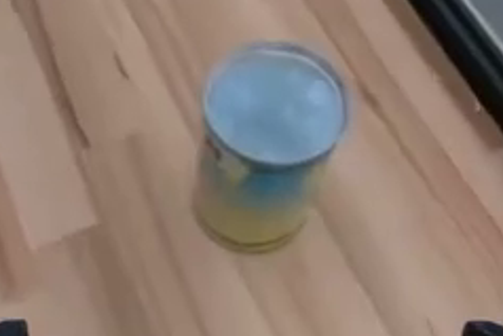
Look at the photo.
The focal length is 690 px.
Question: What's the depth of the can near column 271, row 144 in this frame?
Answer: The depth is 309 mm.

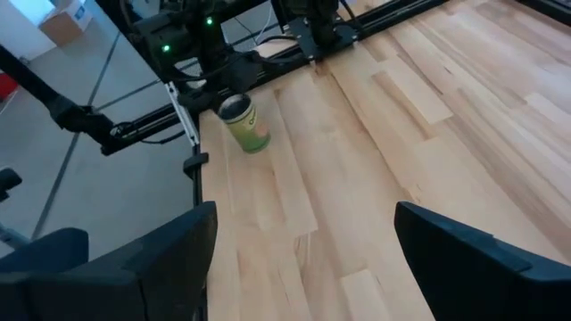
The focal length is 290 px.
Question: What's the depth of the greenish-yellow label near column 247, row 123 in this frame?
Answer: The depth is 532 mm.

